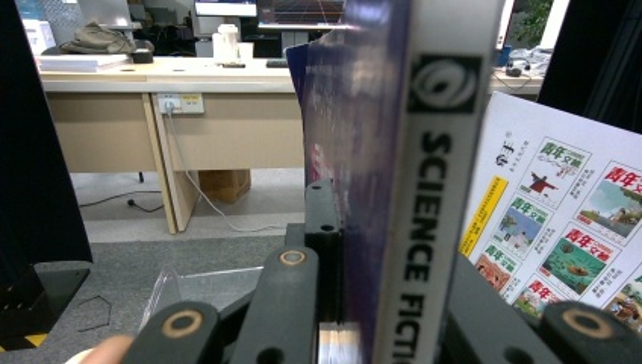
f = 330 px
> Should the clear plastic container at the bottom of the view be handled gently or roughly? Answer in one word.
Gently
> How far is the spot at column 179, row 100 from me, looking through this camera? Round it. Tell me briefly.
The range from the camera to the spot at column 179, row 100 is 1.3 m.
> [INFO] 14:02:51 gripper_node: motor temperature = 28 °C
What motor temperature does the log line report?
The log line reports a motor temperature of 28 °C.
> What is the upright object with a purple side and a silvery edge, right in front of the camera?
It is a book.
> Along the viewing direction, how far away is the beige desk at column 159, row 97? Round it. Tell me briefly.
The distance from the camera to the beige desk at column 159, row 97 is 1.3 m.
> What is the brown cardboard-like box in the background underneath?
The desk
